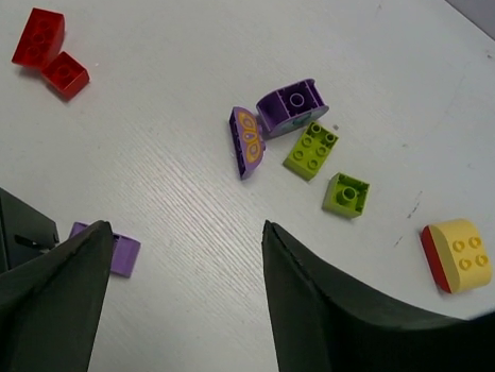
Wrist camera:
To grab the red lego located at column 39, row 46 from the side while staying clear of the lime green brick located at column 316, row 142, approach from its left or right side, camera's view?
left
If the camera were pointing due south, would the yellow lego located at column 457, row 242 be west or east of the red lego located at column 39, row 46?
west
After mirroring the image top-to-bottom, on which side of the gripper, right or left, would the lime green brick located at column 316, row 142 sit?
right
